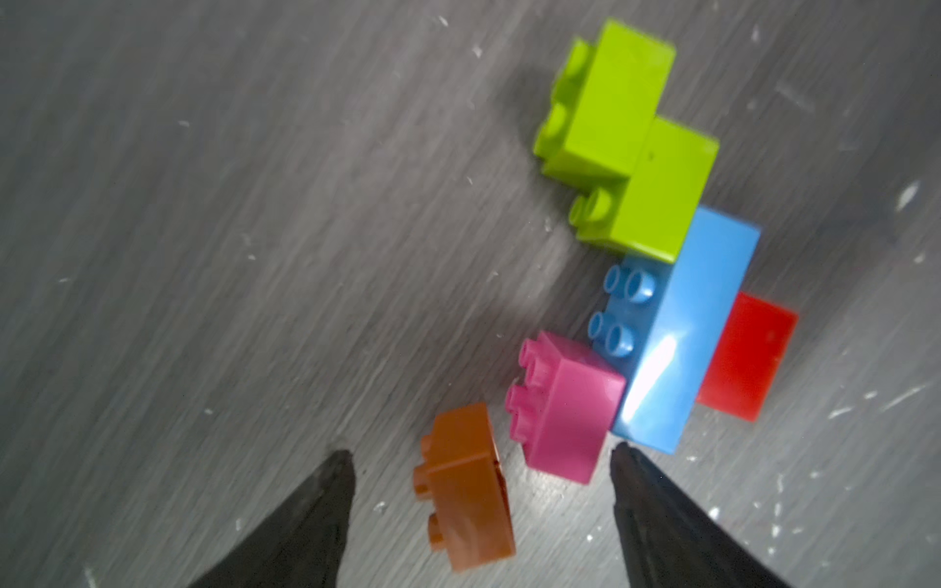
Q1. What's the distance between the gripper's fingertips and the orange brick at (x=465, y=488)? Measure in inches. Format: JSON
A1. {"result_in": 0.3}

